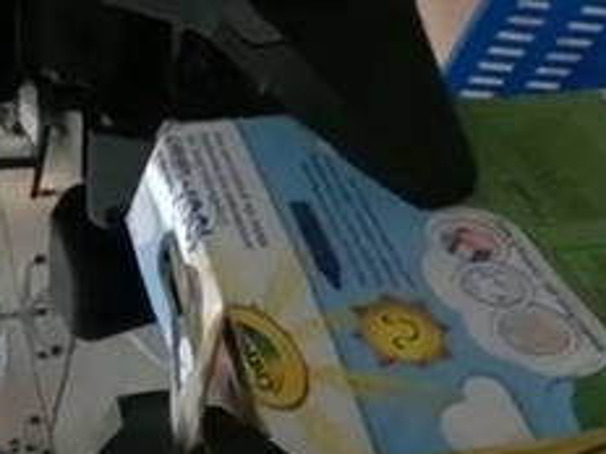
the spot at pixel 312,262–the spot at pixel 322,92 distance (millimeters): 32
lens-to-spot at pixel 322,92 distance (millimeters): 138
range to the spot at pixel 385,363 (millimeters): 109
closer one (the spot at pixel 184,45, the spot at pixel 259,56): spot at pixel 259,56
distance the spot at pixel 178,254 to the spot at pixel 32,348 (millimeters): 5722
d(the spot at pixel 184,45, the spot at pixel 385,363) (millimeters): 108
